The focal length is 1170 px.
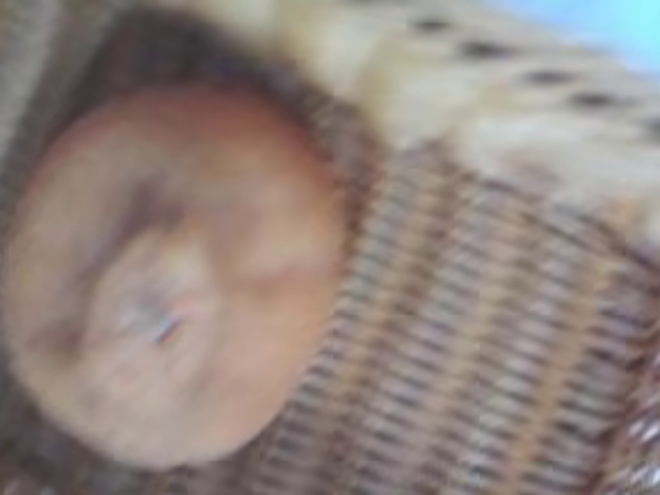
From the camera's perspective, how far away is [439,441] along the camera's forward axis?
1.016 ft

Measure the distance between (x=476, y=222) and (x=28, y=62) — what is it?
0.121 metres

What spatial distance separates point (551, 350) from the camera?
0.303 metres

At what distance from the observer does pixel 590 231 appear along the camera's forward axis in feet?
0.971

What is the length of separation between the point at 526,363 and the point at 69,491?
0.124 m

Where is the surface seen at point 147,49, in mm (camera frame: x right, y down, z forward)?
(-46, -50, 294)

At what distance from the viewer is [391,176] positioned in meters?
0.295

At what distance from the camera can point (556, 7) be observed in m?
0.286

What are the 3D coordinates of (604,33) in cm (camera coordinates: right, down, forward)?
(6.9, -5.3, 28.7)

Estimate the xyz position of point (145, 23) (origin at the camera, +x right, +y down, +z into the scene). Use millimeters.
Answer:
(-46, -56, 293)

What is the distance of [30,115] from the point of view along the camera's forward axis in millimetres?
300

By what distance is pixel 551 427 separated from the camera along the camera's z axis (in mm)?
307

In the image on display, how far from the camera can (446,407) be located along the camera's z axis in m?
0.308

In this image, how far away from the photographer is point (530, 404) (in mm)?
307
